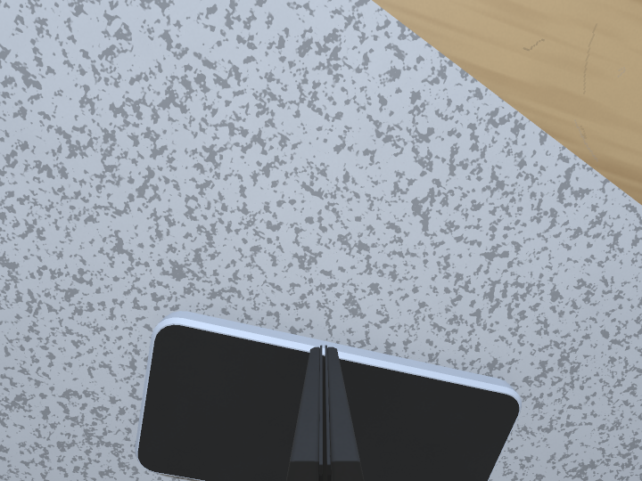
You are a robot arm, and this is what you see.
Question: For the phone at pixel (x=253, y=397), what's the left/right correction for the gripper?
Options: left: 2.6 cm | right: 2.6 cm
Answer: left: 2.6 cm

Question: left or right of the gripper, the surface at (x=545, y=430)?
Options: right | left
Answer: right

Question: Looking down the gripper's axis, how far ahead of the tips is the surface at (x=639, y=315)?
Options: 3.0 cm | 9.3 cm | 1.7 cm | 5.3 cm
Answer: 1.7 cm

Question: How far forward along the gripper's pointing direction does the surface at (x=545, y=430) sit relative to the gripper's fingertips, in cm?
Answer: 1.6 cm

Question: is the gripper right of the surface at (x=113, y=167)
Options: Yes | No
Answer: Yes

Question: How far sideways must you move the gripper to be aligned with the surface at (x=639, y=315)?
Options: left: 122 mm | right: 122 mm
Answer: right: 122 mm

